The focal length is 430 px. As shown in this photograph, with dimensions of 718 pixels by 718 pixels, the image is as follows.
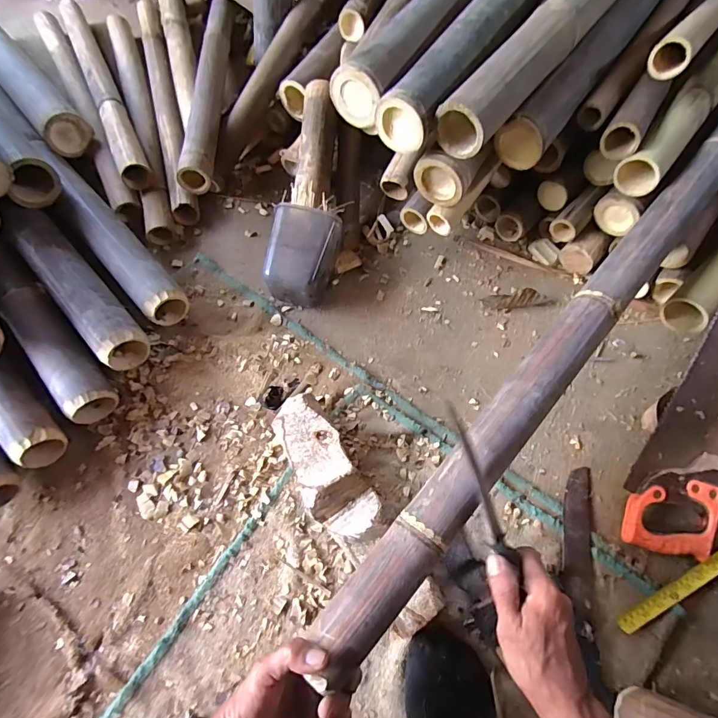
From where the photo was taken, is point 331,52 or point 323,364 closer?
point 323,364

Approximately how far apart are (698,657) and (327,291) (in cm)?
73.5

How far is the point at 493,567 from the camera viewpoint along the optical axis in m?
0.414

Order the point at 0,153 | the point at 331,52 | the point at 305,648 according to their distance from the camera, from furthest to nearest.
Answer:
the point at 331,52 → the point at 0,153 → the point at 305,648

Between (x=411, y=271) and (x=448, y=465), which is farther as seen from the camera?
(x=411, y=271)

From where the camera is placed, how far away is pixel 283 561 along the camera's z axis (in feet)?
1.847

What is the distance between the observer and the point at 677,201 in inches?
23.82

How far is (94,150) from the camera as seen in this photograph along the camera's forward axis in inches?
32.97

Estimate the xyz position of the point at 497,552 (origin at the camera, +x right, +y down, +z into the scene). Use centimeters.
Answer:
(14.0, 19.5, 42.0)

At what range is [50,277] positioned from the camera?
2.107 ft

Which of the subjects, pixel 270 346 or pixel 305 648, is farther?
pixel 270 346

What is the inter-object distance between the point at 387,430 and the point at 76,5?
121.0 cm

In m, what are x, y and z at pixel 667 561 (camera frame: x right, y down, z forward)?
(0.421, 0.276, 0.561)

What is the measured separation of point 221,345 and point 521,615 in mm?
551

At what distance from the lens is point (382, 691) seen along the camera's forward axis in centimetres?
50.2

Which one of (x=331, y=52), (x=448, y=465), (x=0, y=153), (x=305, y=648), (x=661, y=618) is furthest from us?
(x=331, y=52)

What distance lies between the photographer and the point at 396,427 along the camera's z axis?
63.8cm

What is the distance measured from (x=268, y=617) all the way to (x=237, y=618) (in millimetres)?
39

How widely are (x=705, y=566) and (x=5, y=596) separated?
35.72 inches

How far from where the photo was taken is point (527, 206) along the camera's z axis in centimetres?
77.4

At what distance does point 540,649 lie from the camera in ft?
1.215

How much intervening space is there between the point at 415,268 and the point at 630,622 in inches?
23.84

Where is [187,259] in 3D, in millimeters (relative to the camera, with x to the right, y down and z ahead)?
(-306, -175, 781)
